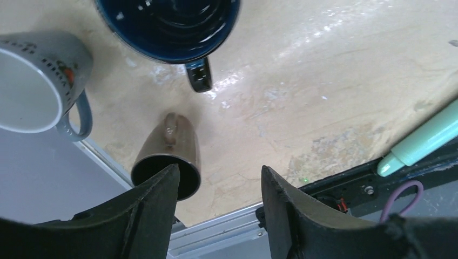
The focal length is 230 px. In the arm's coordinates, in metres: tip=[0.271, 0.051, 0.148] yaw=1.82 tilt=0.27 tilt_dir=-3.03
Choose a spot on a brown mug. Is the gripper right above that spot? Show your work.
Brown mug: at (170, 151)
Where the gripper would land: (220, 85)
Gap right in the picture ~ -0.045 m
Gap up in the picture ~ -0.029 m
Picture right, in the arm's axes = (cos(yaw), sin(yaw)) = (cos(1.82), sin(1.82)) = (-0.247, 0.969)
Picture up, in the arm's axes = (-sin(yaw), cos(yaw)) = (-0.969, -0.247)
Move = gap right * picture right + gap up * picture up = -0.045 * (-0.247, 0.969) + (-0.029) * (-0.969, -0.247) = (0.039, -0.036) m
Goal = tip + move = (0.271, 0.051) + (0.039, -0.036) = (0.310, 0.015) m
Distance to move = sqrt(0.039**2 + (-0.036)**2) = 0.053 m
Lined up (within 0.02 m)? 0.053 >= 0.02, so no
